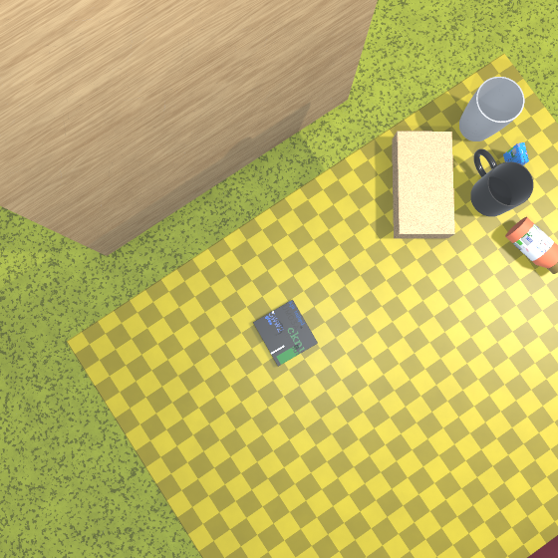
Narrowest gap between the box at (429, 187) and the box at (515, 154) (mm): 101
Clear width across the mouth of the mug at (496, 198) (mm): 69
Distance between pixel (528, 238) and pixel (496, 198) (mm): 91
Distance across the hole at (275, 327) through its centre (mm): 25
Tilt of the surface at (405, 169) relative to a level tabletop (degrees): 0
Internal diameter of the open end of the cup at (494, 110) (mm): 70
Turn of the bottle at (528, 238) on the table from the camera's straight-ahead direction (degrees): 48
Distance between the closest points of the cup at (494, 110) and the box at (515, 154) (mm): 34
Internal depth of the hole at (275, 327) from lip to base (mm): 4
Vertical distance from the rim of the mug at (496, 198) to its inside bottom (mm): 72
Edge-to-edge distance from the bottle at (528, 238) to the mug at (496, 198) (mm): 26
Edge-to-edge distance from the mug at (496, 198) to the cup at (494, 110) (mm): 26
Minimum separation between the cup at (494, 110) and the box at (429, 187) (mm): 28
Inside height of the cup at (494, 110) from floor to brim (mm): 100
